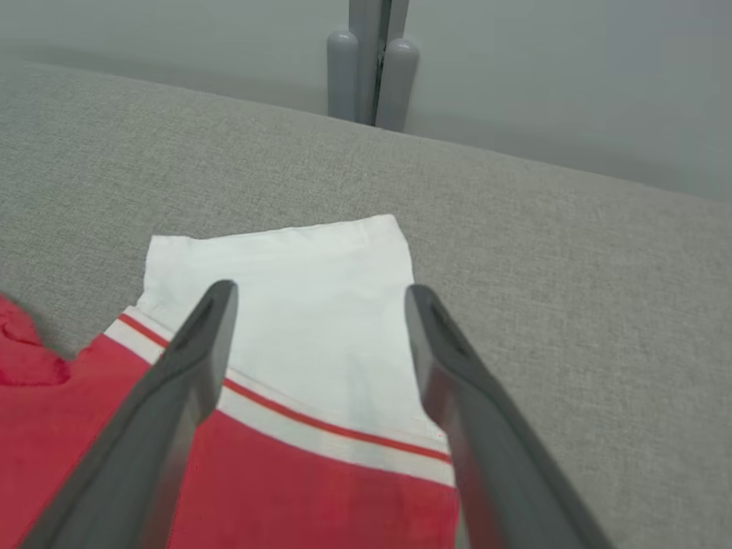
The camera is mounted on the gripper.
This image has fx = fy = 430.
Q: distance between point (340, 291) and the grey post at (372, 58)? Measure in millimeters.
409 millimeters
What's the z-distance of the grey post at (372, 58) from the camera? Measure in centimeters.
51.8 centimeters
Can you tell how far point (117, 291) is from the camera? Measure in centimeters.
20.2 centimeters
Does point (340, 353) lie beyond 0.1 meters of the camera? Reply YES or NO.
YES
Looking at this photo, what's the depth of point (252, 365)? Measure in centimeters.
19.0 centimeters
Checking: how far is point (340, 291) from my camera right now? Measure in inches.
8.3 inches
